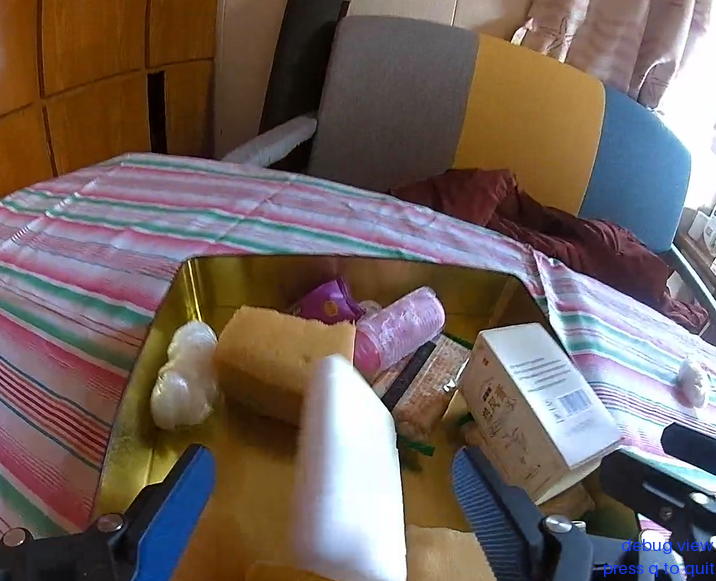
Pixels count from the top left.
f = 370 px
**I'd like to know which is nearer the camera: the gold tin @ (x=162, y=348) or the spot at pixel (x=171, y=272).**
gold tin @ (x=162, y=348)

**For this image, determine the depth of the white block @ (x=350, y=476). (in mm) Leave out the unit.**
114

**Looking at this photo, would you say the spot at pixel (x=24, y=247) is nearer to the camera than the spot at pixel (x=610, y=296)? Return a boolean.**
True

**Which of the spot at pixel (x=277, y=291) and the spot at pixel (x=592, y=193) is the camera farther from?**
spot at pixel (x=592, y=193)

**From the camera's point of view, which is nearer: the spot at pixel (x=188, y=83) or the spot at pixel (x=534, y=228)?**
spot at pixel (x=534, y=228)

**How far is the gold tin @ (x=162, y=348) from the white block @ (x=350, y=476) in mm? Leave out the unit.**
156

